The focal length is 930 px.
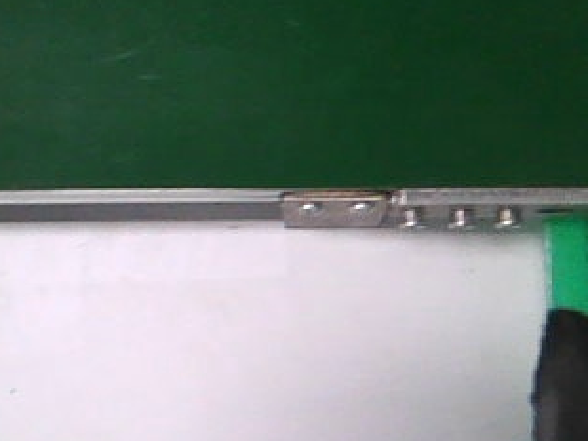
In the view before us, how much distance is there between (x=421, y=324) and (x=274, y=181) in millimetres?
95

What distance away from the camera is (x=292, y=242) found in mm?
346

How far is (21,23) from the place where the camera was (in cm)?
28.4

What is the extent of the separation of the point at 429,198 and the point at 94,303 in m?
0.135

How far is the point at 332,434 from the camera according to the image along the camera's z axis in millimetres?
337

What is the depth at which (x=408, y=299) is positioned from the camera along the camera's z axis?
0.344 m

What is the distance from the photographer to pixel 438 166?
0.279 metres

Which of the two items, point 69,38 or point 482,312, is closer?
point 69,38

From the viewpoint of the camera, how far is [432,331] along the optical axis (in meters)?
0.342

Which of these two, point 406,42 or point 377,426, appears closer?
point 406,42

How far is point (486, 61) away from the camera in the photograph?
28.3 centimetres

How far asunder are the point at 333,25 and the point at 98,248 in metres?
0.125

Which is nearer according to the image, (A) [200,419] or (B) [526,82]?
(B) [526,82]

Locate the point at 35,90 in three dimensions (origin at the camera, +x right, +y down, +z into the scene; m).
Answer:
(-0.079, -0.040, 0.281)

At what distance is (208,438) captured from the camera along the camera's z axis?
336 millimetres

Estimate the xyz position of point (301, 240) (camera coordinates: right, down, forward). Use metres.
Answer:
(0.003, 0.007, 0.346)

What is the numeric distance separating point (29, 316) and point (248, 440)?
0.296 feet

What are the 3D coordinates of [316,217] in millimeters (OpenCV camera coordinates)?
(7, -1, 297)

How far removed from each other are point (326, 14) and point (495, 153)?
6.6 cm

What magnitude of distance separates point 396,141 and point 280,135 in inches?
1.36

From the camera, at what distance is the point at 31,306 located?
34.1cm
